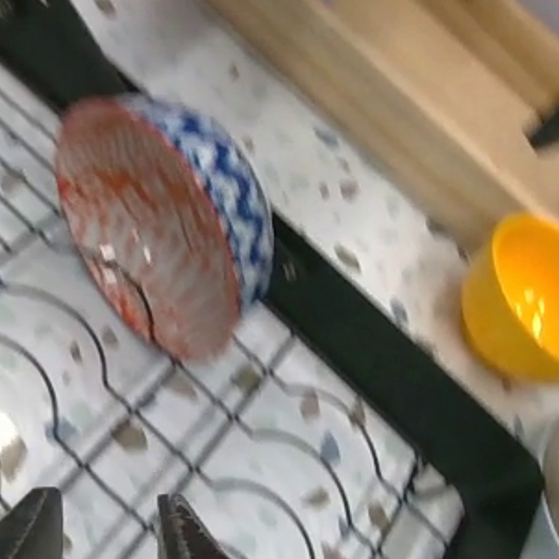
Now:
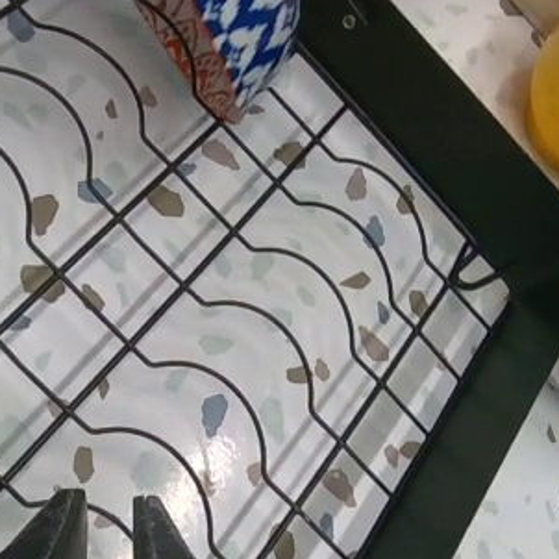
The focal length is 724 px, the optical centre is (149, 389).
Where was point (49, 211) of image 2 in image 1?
[17, 454]
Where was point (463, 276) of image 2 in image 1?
[418, 486]
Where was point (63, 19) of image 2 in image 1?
[27, 277]
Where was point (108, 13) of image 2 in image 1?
[68, 269]
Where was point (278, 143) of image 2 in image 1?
[232, 372]
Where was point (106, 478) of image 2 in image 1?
out of view
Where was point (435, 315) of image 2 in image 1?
[395, 529]
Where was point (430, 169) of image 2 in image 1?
[375, 392]
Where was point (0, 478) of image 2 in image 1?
out of view
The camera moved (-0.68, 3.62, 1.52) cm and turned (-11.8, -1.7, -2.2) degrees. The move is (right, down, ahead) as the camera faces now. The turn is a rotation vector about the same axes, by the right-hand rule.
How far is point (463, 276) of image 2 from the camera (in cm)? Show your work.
Same point in image 1: (418, 486)
Lens distortion: small
Without the rotation = (418, 486) rotated by (11.8, 1.7, 2.2) degrees = (439, 347)
Disparity in y = 347 − 276 = 71 px
Pixels from centre = 347 − 389 = -42 px
Depth = (focal length × move down − pixels from centre × move ahead) ÷ disparity = (724 × 3.62 − (-42) × 1.52) ÷ 71 = (2620.88 − (-63.84)) ÷ 71 = 2684.72 ÷ 71 = 37.8 cm
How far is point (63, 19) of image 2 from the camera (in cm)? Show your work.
Same point in image 1: (27, 277)
Lens distortion: small
Without the rotation = (27, 277) rotated by (11.8, 1.7, 2.2) degrees = (50, 113)
Disparity in y = 113 − 19 = 94 px
Pixels from centre = 113 − 389 = -276 px
Depth = (focal length × move down − pixels from centre × move ahead) ÷ disparity = (724 × 3.62 − (-276) × 1.52) ÷ 94 = (2620.88 − (-419.52)) ÷ 94 = 3040.4 ÷ 94 = 32.3 cm
